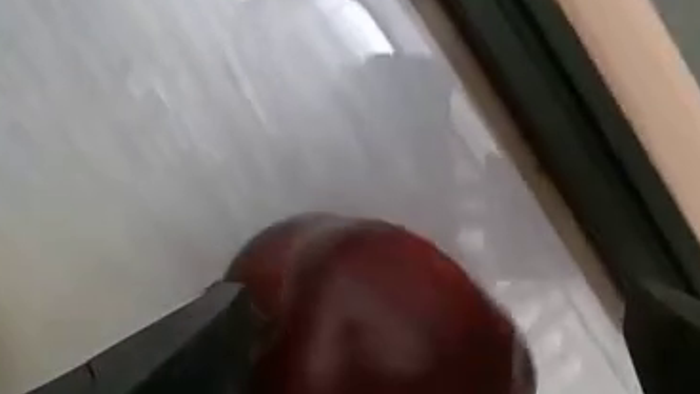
[request] I want to know how far the spot at pixel column 168, row 219 is from the camera. [cm] Just the number.
[reply] 16.6
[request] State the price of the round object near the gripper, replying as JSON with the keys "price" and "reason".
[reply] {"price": null, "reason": "can't tell from the photo"}
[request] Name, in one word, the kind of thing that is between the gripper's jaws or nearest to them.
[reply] fruit
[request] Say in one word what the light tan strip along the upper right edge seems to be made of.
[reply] wood
